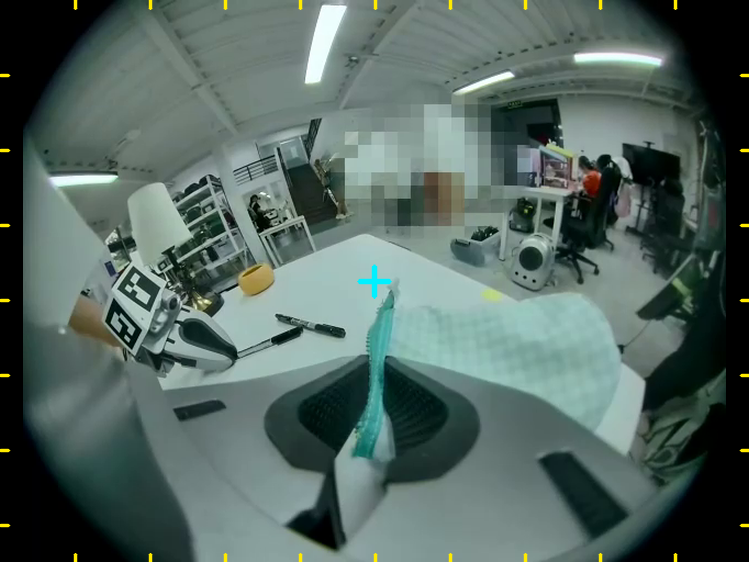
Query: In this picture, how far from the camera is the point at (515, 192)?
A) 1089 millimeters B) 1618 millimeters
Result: A)
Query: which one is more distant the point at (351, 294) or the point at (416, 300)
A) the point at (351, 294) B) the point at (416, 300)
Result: A)
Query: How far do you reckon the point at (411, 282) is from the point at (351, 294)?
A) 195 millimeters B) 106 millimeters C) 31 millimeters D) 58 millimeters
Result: B)
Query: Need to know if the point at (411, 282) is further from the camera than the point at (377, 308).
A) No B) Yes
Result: B)
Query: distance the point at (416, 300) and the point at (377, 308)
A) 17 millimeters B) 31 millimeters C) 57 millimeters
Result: C)
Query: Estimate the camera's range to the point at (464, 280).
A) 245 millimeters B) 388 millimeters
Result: A)
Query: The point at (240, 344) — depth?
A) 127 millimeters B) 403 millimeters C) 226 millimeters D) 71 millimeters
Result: C)
